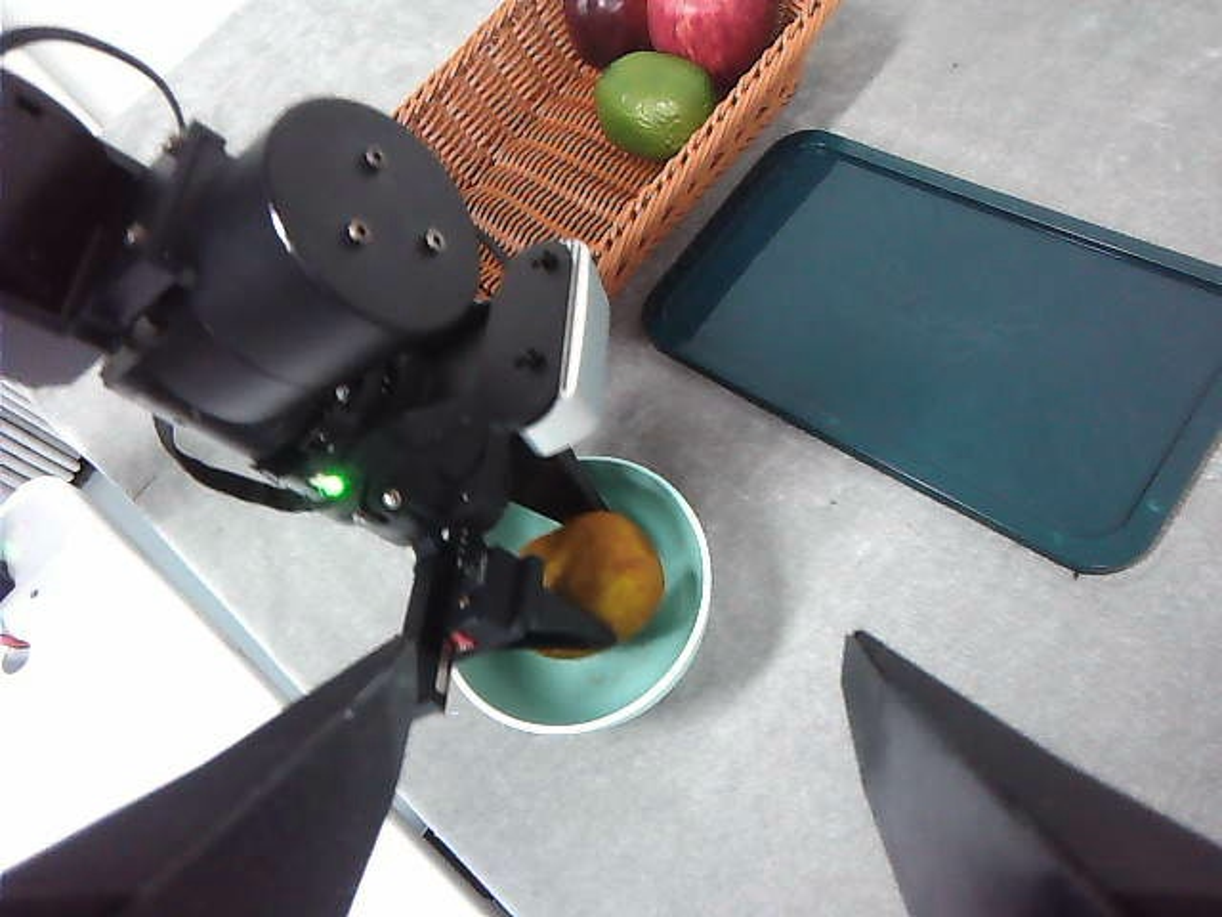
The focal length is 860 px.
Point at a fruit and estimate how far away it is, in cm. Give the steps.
Position in the image: (592, 575)
Opposite edges: (563, 528), (651, 616)
Size in the image = √((651 − 563)² + (616 − 528)²) = 124 px
Actual size ≈ 5.1 cm
Distance = focal length × actual size / size in the image = 860 × 5.1 / 124 = 35.4 cm
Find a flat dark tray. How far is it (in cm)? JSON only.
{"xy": [955, 344], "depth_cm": 41.7}
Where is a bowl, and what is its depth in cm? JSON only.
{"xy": [680, 616], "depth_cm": 36.3}
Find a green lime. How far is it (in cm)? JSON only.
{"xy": [657, 102], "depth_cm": 46.6}
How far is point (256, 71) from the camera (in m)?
0.688
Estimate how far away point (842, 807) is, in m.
0.345
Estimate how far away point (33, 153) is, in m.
0.196
